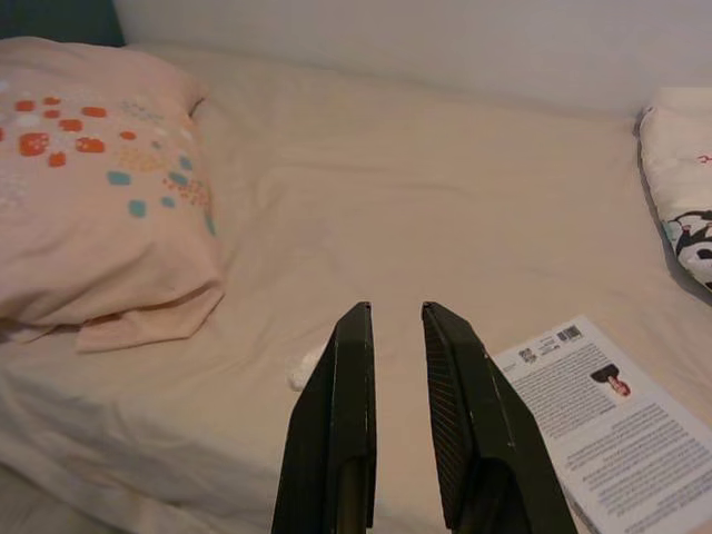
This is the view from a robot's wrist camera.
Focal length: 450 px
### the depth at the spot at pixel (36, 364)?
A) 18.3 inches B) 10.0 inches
A

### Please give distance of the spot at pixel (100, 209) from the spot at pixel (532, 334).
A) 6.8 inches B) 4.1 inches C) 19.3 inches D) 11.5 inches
C

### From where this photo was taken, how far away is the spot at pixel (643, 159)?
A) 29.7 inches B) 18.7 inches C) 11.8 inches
A

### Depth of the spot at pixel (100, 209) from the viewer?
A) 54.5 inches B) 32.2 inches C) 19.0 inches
C

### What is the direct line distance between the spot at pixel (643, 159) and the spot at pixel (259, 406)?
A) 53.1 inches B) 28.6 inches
B

